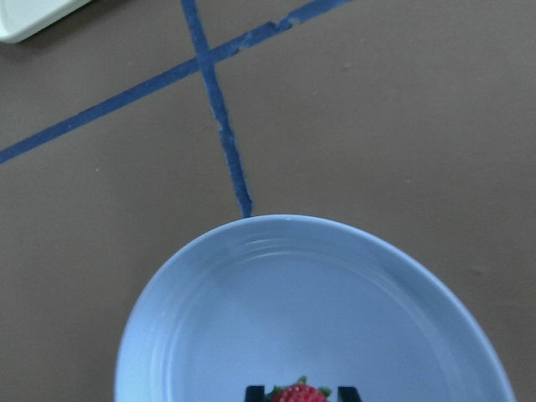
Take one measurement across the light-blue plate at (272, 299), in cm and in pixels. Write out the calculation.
Physical span ≈ 17.2 cm
Opposite edges: (134, 308), (465, 308)
Span in the image = 465 − 134 = 331 px
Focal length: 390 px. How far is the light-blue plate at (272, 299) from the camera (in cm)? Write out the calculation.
Distance = focal length × physical span / span in the image = 390 × 17.2 / 331 = 20.3 cm
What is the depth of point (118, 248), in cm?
26.1
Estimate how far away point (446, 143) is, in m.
0.20
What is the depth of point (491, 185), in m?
0.19
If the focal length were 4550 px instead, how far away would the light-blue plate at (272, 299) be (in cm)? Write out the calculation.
Distance = focal length × physical span / span in the image = 4550 × 17.2 / 331 = 236.4 cm
